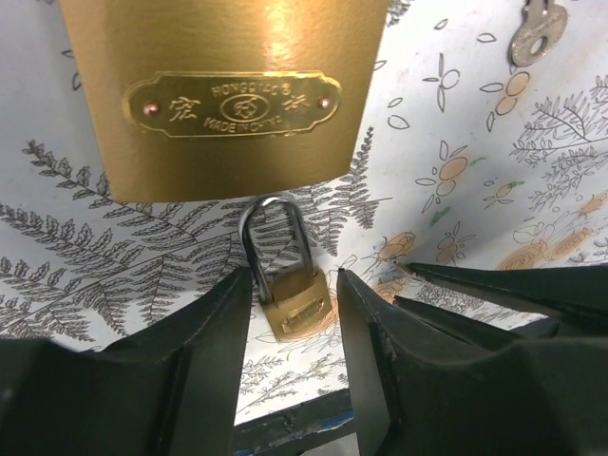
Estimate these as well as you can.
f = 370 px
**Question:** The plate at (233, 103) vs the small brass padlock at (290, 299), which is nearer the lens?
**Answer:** Looks like the plate.

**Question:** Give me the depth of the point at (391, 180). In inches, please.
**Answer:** It's roughly 5.6 inches from the lens.

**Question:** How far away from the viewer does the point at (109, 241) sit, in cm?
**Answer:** About 11.7 centimetres from the camera.

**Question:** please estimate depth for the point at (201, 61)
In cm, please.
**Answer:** Its depth is about 7.4 centimetres.

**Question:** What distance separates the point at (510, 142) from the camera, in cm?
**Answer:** Depth: 15.2 centimetres.

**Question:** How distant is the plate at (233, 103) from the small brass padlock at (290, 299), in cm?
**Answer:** Roughly 9.3 centimetres in a straight line.

